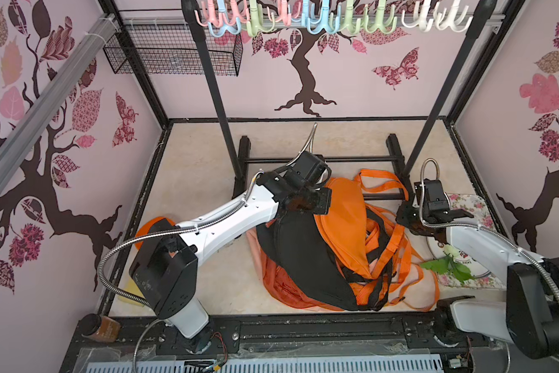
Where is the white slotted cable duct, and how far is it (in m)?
(427, 362), 0.717 m
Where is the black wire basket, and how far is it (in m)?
(158, 51), 1.235 m
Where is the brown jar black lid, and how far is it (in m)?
(106, 328), 0.715 m
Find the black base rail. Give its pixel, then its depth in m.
(328, 335), 0.762 m
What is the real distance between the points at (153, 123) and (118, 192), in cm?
37.1
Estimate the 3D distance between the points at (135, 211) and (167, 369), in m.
0.499
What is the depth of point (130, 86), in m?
1.050
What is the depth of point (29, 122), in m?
0.610
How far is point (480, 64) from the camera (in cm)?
106.1
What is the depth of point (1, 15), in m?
0.582
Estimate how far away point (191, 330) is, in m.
0.610
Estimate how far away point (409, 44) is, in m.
1.045
